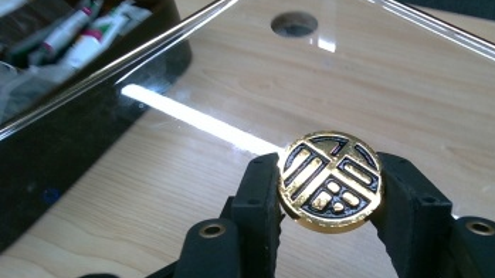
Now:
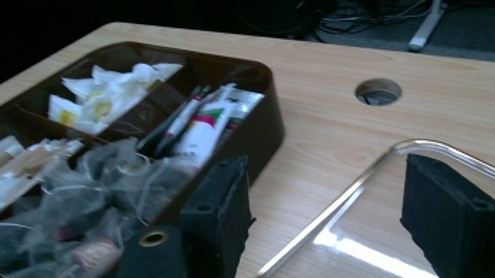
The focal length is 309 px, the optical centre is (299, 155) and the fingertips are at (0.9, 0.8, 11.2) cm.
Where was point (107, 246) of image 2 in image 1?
out of view
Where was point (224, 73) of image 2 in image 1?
out of view
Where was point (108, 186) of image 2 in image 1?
out of view
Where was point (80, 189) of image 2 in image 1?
out of view
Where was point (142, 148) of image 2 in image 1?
[10, 57]
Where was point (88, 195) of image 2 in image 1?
out of view
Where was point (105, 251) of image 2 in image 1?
out of view
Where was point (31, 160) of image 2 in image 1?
out of view
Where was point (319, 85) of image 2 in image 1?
[236, 15]
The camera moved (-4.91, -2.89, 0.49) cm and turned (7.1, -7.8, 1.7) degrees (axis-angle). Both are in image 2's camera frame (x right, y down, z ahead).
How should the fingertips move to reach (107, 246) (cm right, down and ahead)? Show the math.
In image 1: out of view, so can't triangulate
Depth ≈ 18.6 cm
Right of the camera = (x - centre x) · depth / focal length = (107 - 299) · 18.6 / 309 = -11.6 cm
Down from the camera = (y - centre y) · depth / focal length = (246 - 155) · 18.6 / 309 = 5.5 cm
From the fingertips = (right, down, depth) - fingertips = (-11.6, 5.5, 18.6) - (0.9, 0.8, 11.2) = (-12.5, 4.7, 7.4) cm
Would closing now pinch that exact spot? no
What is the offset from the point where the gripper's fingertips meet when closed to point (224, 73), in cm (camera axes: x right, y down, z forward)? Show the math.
In image 1: out of view, so can't triangulate
Depth ≈ 31.2 cm
Right of the camera = (x - centre x) · depth / focal length = (224 - 299) · 31.2 / 309 = -7.6 cm
Down from the camera = (y - centre y) · depth / focal length = (73 - 155) · 31.2 / 309 = -8.3 cm
From the fingertips = (right, down, depth) - fingertips = (-7.6, -8.3, 31.2) - (0.9, 0.8, 11.2) = (-8.5, -9.1, 20.0) cm
Would closing now pinch that exact spot? no
